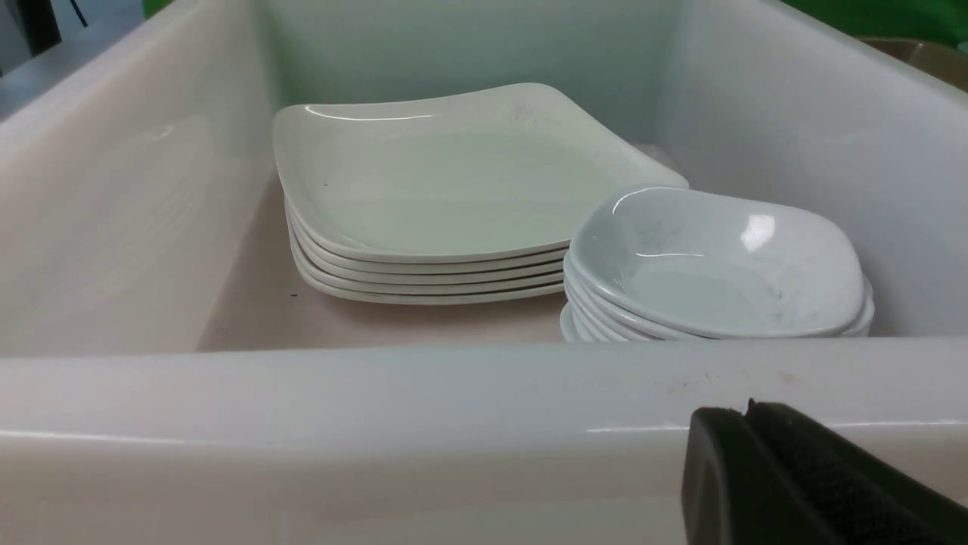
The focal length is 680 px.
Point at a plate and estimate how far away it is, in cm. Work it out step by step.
Location: (462, 179)
Edges: (285, 192), (651, 158)
Span in pixels = √((651 − 285)² + (192 − 158)²) = 368 px
Real span ≈ 23.9 cm
Depth = focal length × real span / span in pixels = 680 × 23.9 / 368 = 44.2 cm
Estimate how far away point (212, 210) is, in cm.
41.2
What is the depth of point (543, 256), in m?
0.373
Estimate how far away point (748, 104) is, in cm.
45.6
